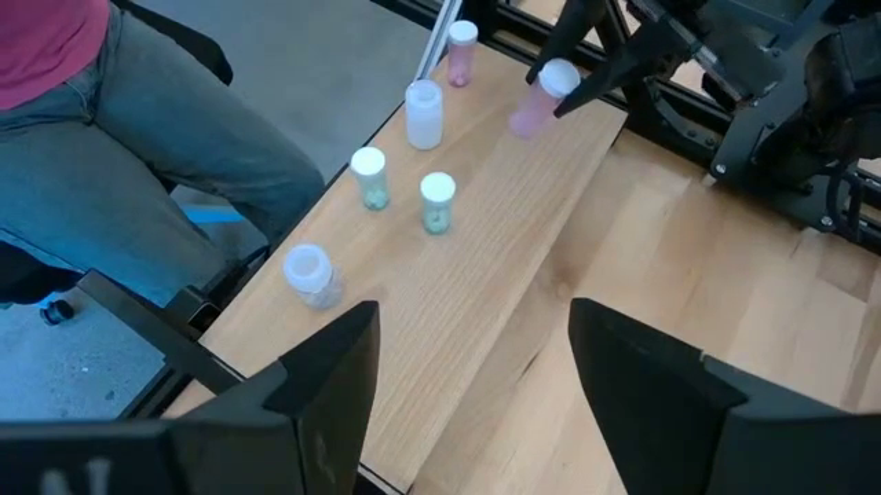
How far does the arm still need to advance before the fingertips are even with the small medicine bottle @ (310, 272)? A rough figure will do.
185 millimeters
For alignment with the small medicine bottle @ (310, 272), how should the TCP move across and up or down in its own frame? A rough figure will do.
left: 104 millimeters, down: 70 millimeters
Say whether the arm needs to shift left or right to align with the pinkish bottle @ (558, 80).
right
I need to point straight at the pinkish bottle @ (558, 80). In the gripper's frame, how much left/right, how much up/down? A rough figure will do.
right: 62 millimeters, up: 56 millimeters
